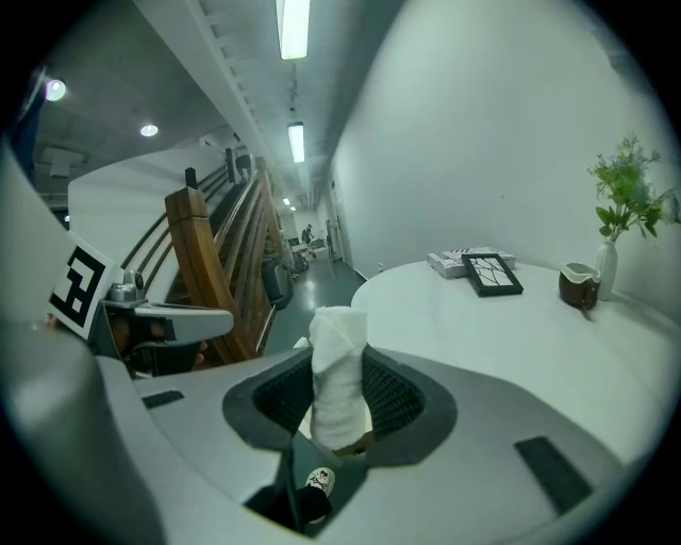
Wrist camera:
Could you work out the distance between the spot at pixel [331, 372] and the spot at pixel [281, 316], in feet? Tell me briefly.
=> It comes to 6.5ft.
Find the depth of the spot at pixel [387, 242]. Give it in feet. Tell me briefly.
=> The camera is 4.6ft from the spot at pixel [387, 242].
What's the range from the camera to the spot at pixel [199, 316], in feet? Tell me briefly.
=> About 0.4ft from the camera.
